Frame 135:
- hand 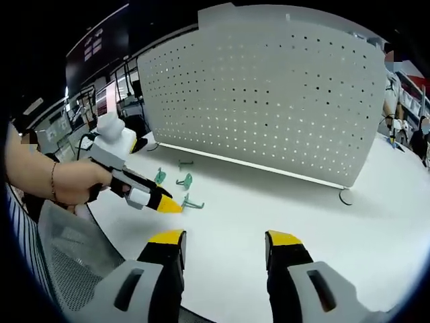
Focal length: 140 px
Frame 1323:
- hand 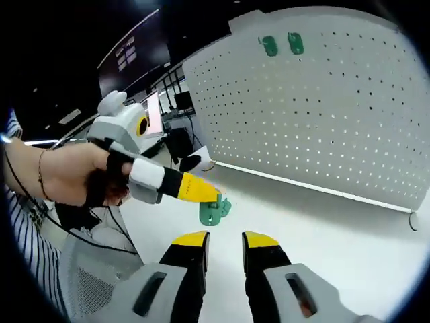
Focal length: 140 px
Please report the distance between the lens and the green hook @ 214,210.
About 0.157 m.
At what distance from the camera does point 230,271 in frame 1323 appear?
About 0.191 m.
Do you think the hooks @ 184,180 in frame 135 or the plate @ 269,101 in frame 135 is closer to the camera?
The plate.
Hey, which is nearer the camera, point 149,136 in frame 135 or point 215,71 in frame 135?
Point 215,71 in frame 135.
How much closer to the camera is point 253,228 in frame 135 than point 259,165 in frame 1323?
0.137 m.
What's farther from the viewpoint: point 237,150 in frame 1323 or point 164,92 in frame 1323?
Point 164,92 in frame 1323.
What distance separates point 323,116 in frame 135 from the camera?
About 0.225 m.
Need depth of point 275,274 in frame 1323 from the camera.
About 0.049 m.
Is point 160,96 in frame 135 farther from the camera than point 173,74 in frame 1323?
No.
